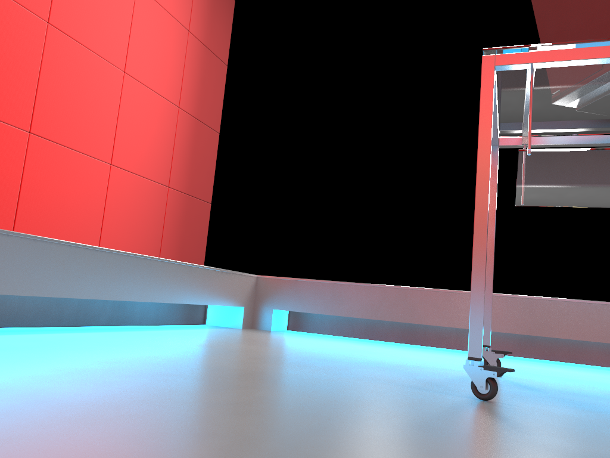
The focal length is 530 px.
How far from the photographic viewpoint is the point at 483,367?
0.97 metres

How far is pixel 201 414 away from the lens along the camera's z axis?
0.66 metres

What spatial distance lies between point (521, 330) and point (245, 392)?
1572 mm

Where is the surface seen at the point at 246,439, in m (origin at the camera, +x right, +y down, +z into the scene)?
(-0.06, 0.22, 0.56)

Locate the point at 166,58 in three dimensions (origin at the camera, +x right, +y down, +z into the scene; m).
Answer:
(-0.81, -1.00, 3.10)

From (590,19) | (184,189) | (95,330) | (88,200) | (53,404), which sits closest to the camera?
(53,404)

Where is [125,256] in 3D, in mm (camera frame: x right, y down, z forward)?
(-563, 87, 1655)

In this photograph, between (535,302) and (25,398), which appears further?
(535,302)

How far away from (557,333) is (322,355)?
3.46 feet

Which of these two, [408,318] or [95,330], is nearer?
[95,330]

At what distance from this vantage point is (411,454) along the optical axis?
22.2 inches

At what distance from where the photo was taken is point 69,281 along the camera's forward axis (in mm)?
1448

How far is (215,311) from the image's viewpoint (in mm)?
2462

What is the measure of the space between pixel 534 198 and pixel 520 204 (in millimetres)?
88

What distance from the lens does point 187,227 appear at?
3371 mm

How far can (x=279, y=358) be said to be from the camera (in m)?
1.36

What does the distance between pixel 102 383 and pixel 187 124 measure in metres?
2.72

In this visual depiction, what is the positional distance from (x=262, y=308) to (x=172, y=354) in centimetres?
127

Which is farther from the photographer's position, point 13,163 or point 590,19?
point 13,163

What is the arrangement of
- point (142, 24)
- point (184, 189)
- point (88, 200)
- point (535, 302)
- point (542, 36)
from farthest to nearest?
point (184, 189) → point (142, 24) → point (88, 200) → point (535, 302) → point (542, 36)

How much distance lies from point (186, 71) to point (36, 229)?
4.80ft

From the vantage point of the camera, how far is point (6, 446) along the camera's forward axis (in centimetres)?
46

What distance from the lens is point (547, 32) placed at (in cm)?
131
